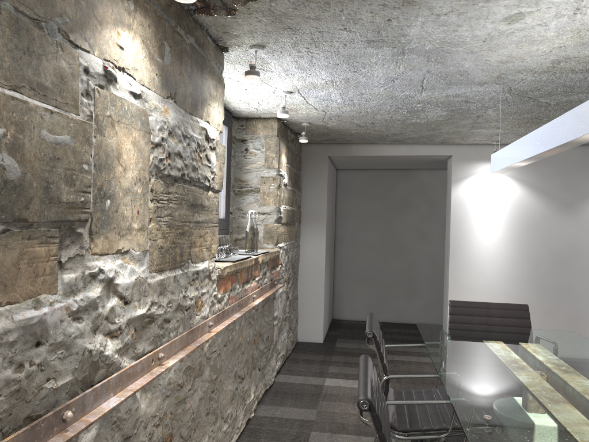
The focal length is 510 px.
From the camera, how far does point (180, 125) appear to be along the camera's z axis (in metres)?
1.97

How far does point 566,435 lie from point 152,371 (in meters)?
1.30

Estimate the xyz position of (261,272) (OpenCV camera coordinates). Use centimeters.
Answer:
(-23, 36, 352)

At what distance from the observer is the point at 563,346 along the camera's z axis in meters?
2.60

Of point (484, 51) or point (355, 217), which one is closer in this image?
point (484, 51)

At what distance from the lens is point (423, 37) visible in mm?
2286

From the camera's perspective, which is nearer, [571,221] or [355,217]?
[571,221]

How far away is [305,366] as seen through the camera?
4578 millimetres

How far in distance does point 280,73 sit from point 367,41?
704 mm

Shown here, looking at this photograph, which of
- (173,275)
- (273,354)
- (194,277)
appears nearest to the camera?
(173,275)

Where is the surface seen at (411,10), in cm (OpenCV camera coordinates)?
(46, -83, 201)

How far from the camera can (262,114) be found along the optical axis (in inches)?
160

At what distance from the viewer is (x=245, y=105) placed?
12.4ft

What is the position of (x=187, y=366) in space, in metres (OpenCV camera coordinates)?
(-0.45, 0.61, 2.14)

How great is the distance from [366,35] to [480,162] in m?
3.37

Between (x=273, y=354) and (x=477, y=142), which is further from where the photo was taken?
(x=477, y=142)

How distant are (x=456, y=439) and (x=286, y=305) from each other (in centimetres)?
193

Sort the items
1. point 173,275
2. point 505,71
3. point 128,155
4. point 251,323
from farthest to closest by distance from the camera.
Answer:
point 251,323 → point 505,71 → point 173,275 → point 128,155

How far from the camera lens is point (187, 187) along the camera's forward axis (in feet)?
6.90

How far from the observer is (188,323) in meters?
2.15

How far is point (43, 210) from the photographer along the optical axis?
117 centimetres

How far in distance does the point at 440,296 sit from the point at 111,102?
230 inches

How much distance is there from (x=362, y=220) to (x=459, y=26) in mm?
4703
